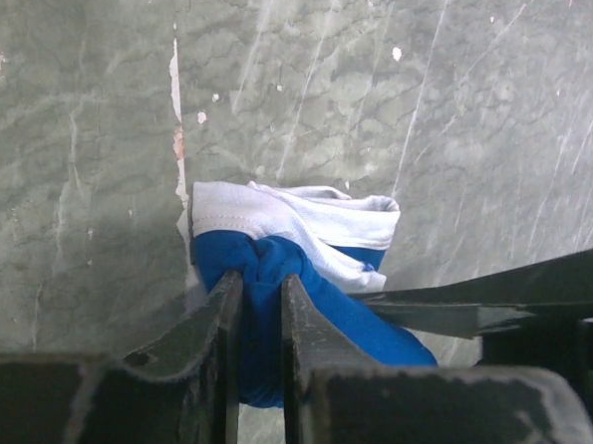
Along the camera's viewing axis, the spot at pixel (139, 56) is 128 millimetres out.
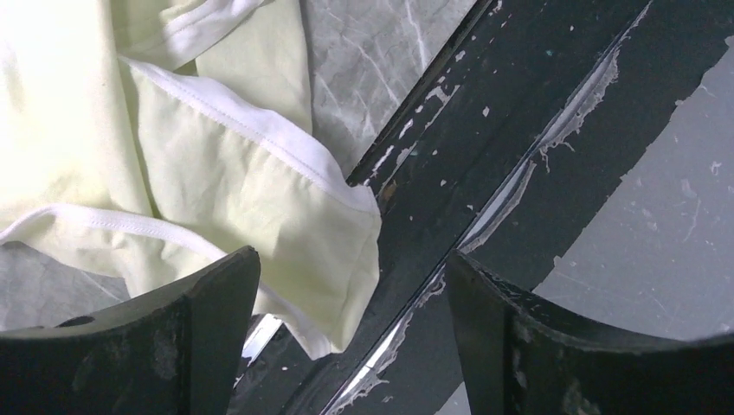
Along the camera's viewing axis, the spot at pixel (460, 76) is 181 millimetres out.
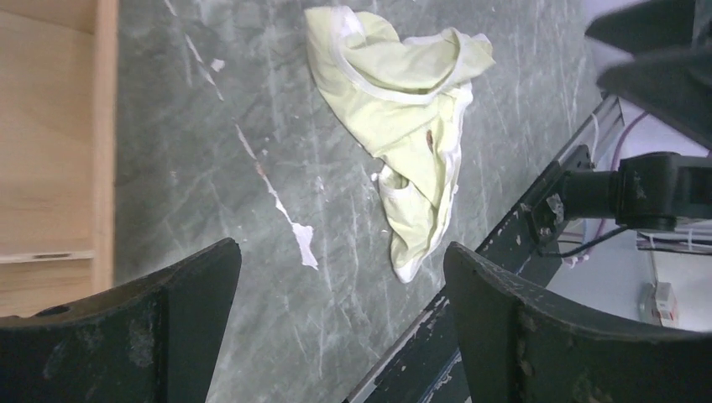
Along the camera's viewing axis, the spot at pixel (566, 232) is 498 millimetres out.
